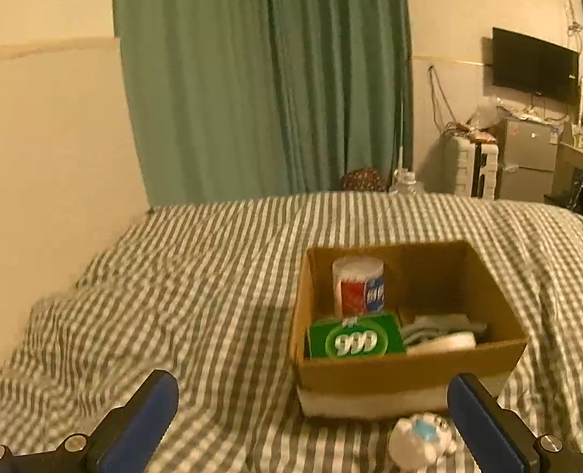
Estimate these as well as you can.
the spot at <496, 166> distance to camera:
170 cm
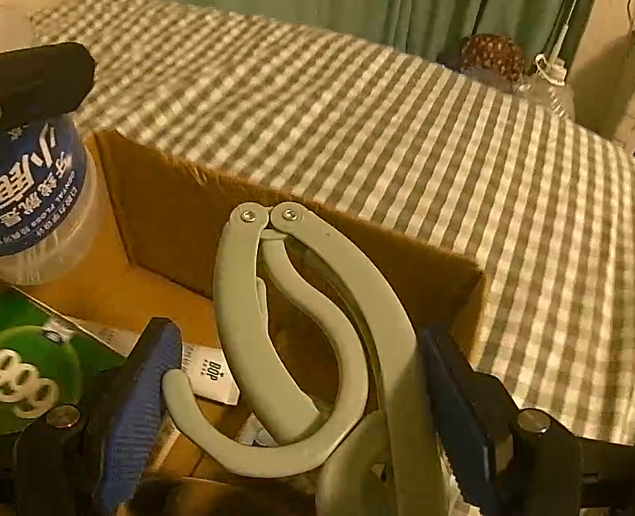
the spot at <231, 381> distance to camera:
24 cm
